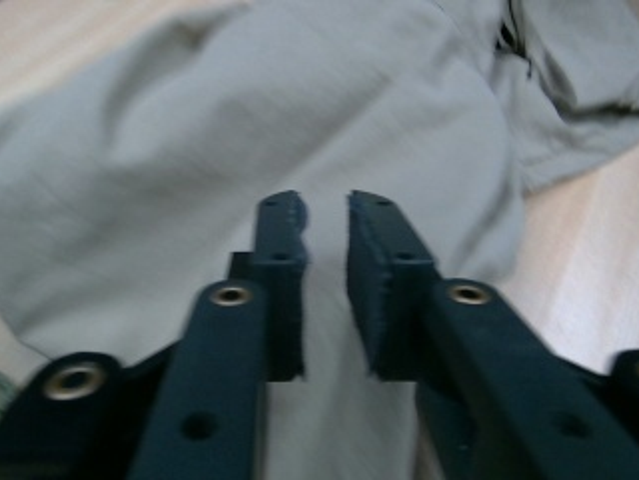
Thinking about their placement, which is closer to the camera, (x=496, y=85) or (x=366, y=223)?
(x=366, y=223)

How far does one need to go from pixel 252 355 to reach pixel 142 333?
0.17 meters

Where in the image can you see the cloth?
(270,129)

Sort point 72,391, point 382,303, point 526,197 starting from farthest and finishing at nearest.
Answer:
1. point 526,197
2. point 382,303
3. point 72,391

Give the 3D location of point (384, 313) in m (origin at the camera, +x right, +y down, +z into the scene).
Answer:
(0.013, 0.014, 0.087)

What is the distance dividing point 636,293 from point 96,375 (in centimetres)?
26.1

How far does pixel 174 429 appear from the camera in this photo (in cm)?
5.1

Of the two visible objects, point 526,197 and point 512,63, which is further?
point 512,63

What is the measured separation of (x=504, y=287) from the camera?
23.4 cm

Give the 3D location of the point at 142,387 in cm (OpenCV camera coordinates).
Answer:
(-2.8, 2.3, 6.6)

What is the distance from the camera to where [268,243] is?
93mm

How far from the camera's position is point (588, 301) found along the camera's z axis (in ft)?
0.76

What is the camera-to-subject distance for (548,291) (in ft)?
0.77

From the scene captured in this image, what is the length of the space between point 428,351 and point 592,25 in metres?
0.35

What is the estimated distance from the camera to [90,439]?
0.167ft

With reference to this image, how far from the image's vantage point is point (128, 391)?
0.206ft

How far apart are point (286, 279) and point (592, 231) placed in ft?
0.76

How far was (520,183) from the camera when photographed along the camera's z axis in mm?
261
